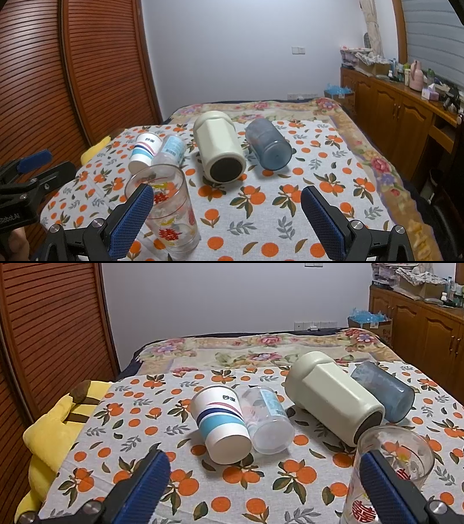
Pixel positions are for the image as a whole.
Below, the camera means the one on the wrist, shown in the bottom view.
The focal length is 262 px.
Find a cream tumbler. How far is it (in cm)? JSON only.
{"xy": [332, 402], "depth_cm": 32.0}
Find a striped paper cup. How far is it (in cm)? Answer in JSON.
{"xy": [218, 425], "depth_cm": 28.9}
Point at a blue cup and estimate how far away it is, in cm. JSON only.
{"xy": [384, 390], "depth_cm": 36.1}
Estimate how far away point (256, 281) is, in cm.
210.7
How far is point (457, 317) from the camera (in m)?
1.264
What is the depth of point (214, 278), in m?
2.036
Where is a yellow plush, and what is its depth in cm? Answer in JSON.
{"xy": [51, 434], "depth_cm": 41.1}
